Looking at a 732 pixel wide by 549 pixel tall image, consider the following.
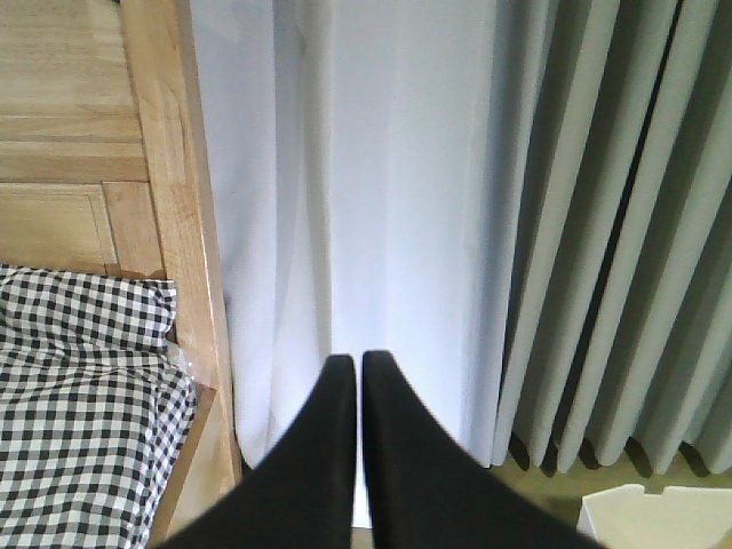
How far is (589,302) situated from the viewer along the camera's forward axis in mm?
1040

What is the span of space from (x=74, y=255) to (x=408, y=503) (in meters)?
0.833

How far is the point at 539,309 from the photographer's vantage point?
1.044 meters

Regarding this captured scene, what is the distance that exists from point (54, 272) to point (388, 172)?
49.3cm

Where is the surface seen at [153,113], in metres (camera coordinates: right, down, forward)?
(-0.243, -0.165, 0.696)

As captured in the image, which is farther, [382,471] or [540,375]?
[540,375]

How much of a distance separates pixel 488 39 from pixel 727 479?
3.717ft

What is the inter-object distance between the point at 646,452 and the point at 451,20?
40.83 inches

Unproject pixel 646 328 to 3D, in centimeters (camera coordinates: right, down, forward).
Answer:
(55.0, 15.0, 106.8)

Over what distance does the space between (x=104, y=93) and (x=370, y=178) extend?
1.197 feet

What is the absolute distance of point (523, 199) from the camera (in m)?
0.969

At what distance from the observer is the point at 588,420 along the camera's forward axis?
45.75 inches

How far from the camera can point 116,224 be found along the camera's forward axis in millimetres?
775

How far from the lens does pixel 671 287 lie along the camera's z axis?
102.9 centimetres

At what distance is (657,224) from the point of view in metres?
1.022

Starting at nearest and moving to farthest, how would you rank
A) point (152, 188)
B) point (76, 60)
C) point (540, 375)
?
point (76, 60) → point (152, 188) → point (540, 375)

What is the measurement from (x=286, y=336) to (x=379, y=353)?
2.761ft

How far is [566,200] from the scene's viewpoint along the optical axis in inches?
37.47

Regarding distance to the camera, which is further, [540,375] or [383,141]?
[540,375]

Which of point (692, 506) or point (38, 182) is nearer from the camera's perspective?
point (692, 506)

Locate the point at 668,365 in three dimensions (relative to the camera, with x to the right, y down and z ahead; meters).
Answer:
(0.644, 0.238, 1.166)

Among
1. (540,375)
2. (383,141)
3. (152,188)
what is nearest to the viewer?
(152,188)

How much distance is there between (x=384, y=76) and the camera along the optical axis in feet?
2.585
